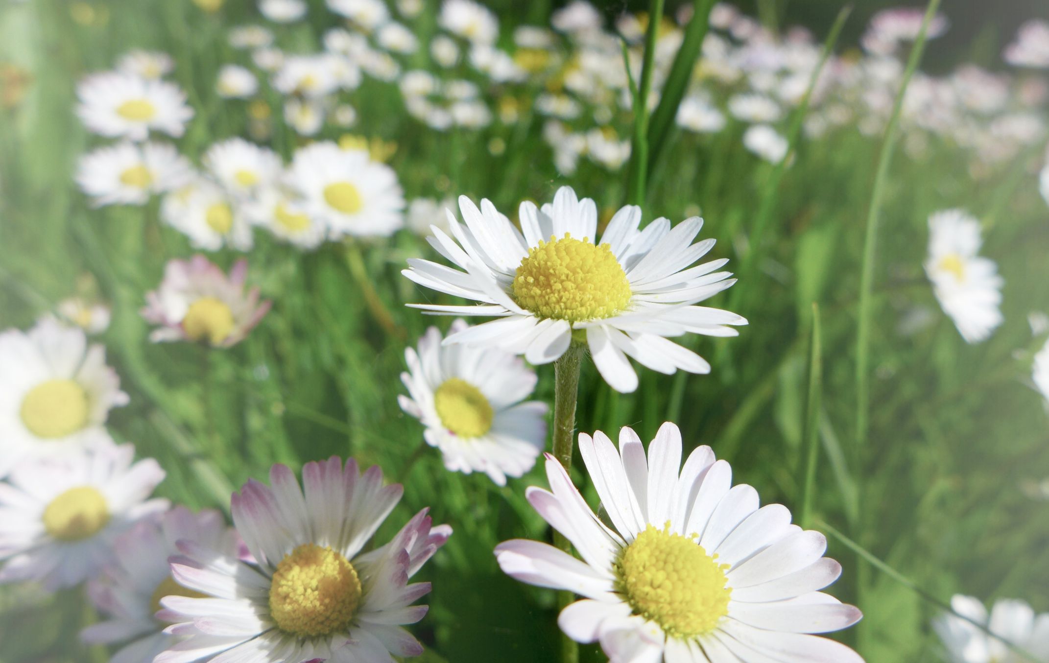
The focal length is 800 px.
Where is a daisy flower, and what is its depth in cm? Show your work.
Location: (579, 284)
Endpoints: (412, 259), (746, 322)
Span in pixels = √((746 - 412)² + (322 - 259)²) = 340 px
Actual span ≈ 2.5 cm
Depth = focal length × actual span / span in pixels = 800 × 2.5 / 340 = 5.9 cm
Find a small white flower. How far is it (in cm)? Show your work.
Location: (475, 406)
Endpoints: (410, 347), (532, 465)
Span in pixels = √((532 - 410)² + (465 - 347)²) = 170 px
Actual span ≈ 1.6 cm
Depth = focal length × actual span / span in pixels = 800 × 1.6 / 170 = 7.5 cm
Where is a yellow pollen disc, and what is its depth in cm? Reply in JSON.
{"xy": [571, 281], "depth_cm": 5.7}
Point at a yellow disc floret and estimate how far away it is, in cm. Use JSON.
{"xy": [674, 582], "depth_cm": 4.9}
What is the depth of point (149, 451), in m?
0.093
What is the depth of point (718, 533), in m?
0.054
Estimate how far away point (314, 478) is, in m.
0.058
